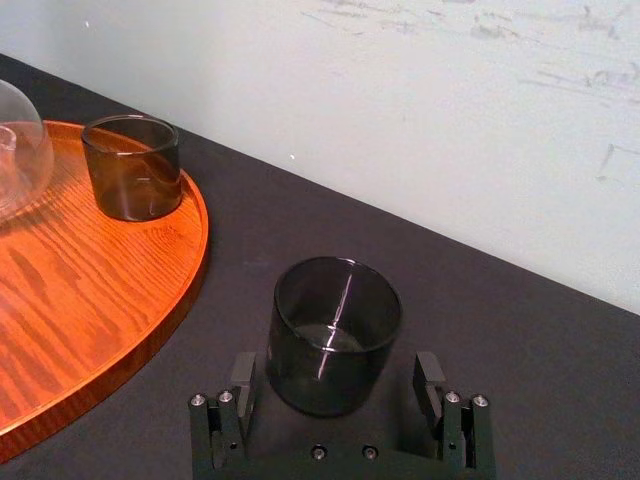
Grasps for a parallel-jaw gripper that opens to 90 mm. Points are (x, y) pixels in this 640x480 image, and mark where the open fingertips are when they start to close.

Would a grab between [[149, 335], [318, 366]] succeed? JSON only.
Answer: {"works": false, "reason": "finger_hits_object"}

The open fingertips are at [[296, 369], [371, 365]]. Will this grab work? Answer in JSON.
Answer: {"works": false, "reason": "too_narrow"}

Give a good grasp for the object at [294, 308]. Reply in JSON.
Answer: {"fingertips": [[253, 312], [408, 355]]}

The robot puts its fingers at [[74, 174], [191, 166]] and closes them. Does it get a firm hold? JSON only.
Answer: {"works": true}

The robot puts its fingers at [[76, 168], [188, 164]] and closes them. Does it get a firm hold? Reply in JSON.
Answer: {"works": true}

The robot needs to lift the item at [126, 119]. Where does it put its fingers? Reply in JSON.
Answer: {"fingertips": [[71, 171], [193, 166]]}

